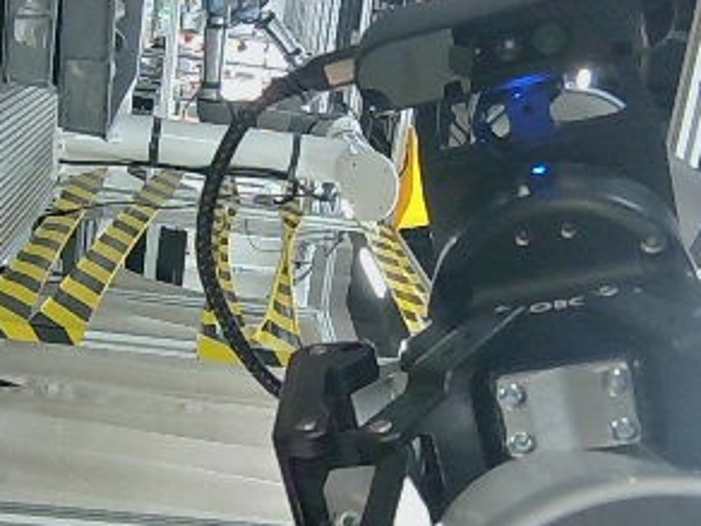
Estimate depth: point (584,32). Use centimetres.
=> 29.5 centimetres
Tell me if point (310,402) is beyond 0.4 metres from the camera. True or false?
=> False
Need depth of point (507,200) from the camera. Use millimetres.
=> 288 millimetres
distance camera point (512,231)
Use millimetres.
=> 283 millimetres
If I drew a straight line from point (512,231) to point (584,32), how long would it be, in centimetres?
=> 5.8 centimetres
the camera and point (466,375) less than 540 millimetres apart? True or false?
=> True
